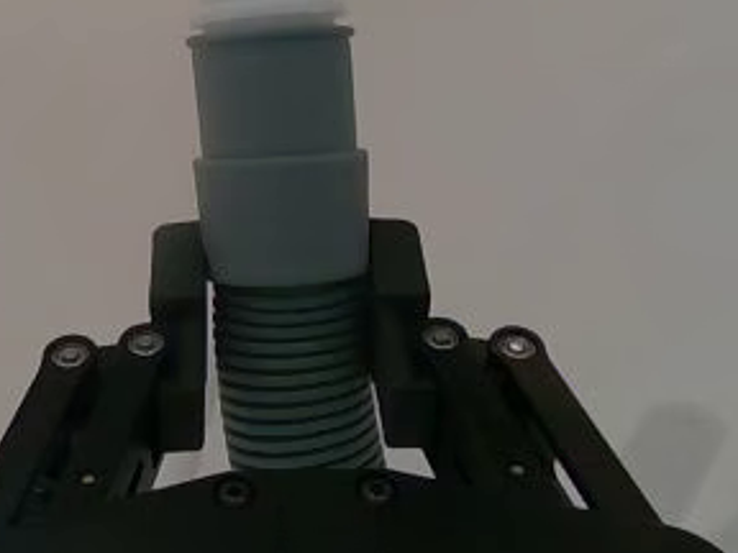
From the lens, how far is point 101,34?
0.500 meters

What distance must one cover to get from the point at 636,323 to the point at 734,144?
2.53 inches

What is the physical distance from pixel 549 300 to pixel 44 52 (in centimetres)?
27.9

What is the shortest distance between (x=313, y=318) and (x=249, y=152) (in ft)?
0.091

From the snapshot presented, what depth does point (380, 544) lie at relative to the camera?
0.367 ft

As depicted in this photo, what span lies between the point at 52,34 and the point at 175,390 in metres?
0.370

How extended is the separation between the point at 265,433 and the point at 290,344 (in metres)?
0.015

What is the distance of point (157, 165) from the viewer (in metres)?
0.496

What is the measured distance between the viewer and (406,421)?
15.4 cm

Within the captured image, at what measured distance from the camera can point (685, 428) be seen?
10.83 inches

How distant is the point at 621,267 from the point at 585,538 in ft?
0.682

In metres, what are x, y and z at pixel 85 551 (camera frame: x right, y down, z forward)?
(-0.031, 0.029, 0.110)

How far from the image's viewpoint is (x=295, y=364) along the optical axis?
16.0 cm

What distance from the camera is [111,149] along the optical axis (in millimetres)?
476

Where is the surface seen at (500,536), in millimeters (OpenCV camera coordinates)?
(14, 28, 116)

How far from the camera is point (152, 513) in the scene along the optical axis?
0.115 meters

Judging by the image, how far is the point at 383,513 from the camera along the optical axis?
0.383ft

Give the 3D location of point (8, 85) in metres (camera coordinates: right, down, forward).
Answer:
(-0.165, -0.087, 0.443)
